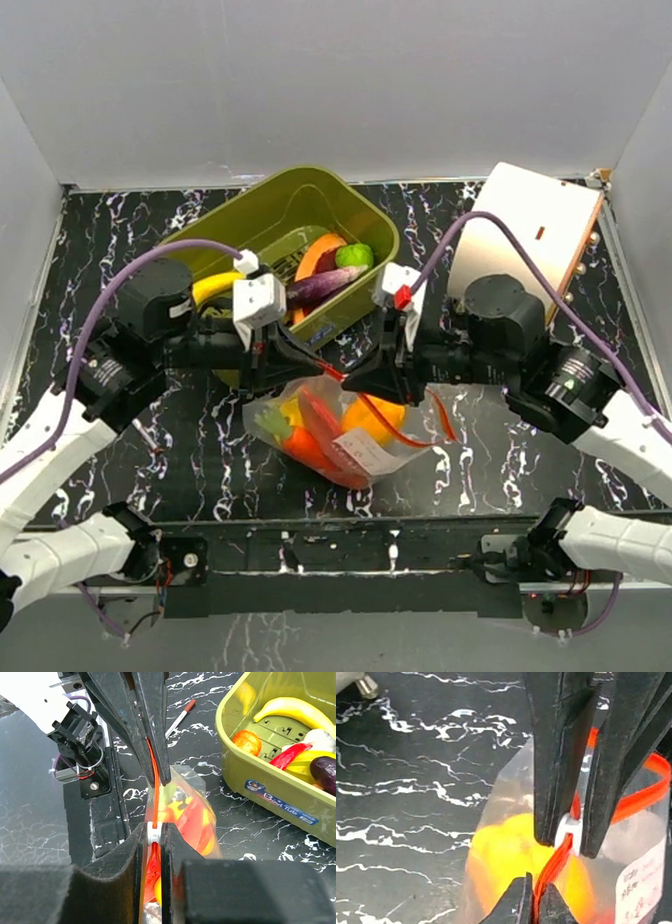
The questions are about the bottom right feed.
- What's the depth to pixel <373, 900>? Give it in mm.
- Pixel <373, 900> appears at a camera distance of 455 millimetres.
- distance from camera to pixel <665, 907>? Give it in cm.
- Pixel <665, 907> lies at roughly 45.4 centimetres from the camera.
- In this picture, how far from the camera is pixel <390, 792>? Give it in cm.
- The distance between the lens and pixel <390, 792> is 52.2 centimetres.
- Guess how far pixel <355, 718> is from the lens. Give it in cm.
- In camera coordinates, pixel <355, 718> has a depth of 57.7 centimetres.
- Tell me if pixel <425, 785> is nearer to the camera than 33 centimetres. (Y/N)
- N
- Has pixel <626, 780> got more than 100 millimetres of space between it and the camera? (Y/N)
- Y
